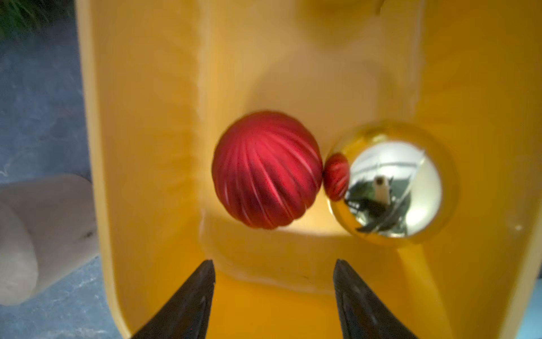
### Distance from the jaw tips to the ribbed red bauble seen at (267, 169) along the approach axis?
0.5 in

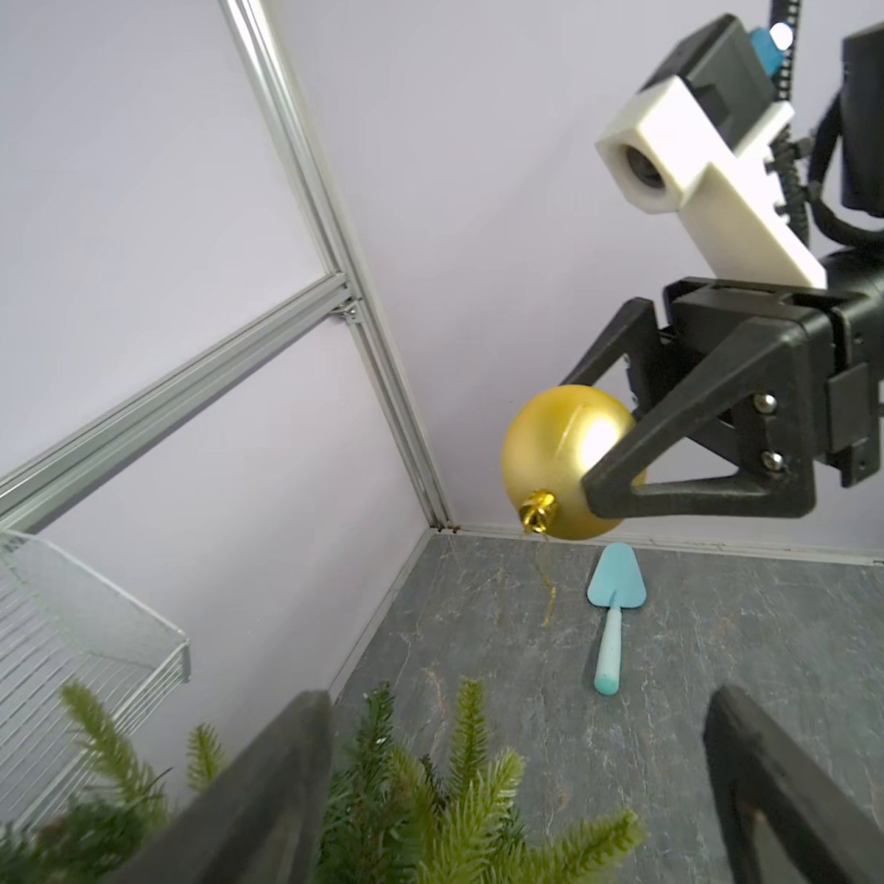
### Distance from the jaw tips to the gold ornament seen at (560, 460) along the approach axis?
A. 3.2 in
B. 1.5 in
A

